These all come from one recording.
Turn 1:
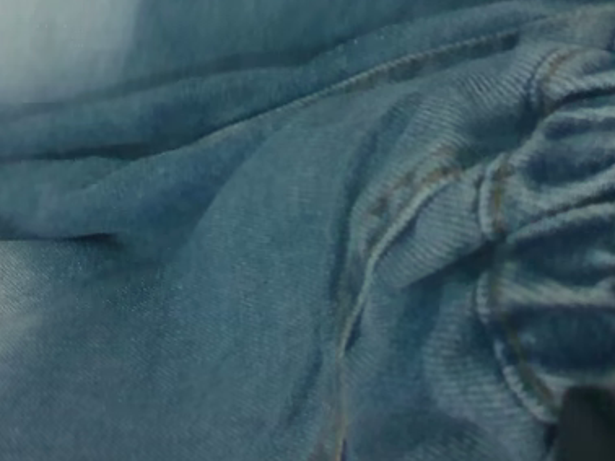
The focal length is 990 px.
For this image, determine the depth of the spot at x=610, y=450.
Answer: 4.3 inches
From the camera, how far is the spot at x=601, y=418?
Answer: 4.6 inches
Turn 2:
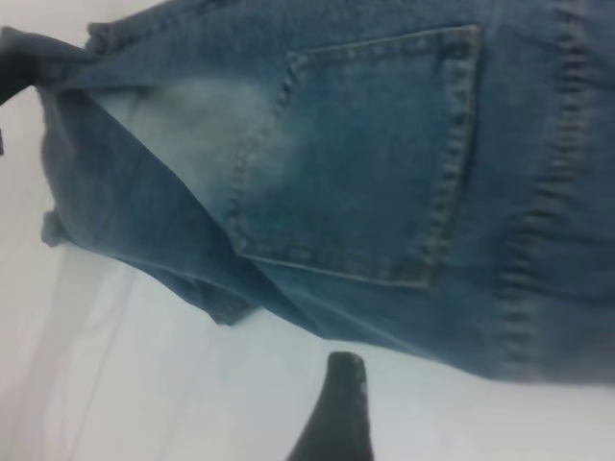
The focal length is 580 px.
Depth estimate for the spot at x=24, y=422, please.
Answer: 20.5 inches
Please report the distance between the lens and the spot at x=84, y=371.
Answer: 18.3 inches
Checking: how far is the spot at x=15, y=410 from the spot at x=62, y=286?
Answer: 5.3 inches
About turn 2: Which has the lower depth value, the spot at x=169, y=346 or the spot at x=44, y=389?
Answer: the spot at x=169, y=346
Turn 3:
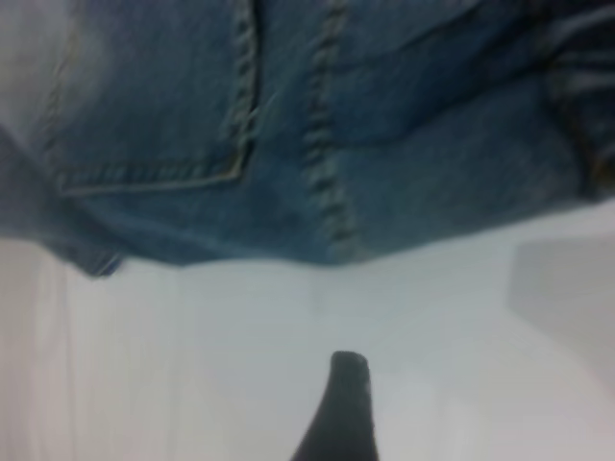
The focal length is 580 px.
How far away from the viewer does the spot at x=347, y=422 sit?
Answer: 3.8 inches
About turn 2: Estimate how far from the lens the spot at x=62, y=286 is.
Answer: 19.6 inches
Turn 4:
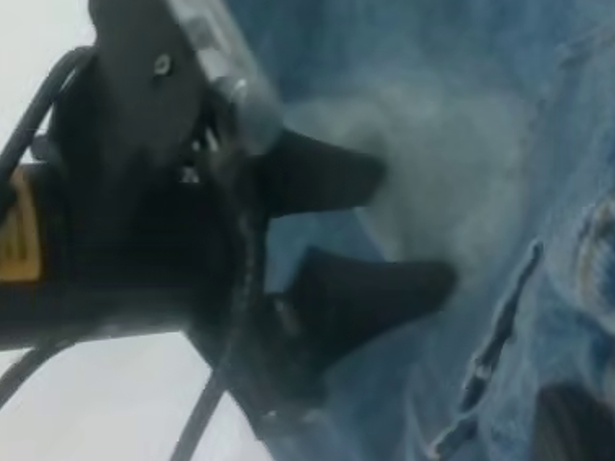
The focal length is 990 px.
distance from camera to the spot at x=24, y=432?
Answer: 26.0 inches
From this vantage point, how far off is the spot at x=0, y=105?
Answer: 31.7 inches
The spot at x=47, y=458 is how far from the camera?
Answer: 24.7 inches
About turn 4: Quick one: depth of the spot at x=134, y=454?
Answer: 21.3 inches
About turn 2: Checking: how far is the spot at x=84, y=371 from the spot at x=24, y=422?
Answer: 4.3 inches
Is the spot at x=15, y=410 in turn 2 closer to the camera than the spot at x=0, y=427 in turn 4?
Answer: yep
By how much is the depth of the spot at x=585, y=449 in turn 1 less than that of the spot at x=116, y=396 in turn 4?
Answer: 17.8 inches
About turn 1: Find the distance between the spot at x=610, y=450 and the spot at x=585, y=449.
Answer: 0.2 inches
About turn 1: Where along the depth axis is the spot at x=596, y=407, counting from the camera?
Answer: 4.7 inches
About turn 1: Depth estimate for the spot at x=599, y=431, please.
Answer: 4.5 inches
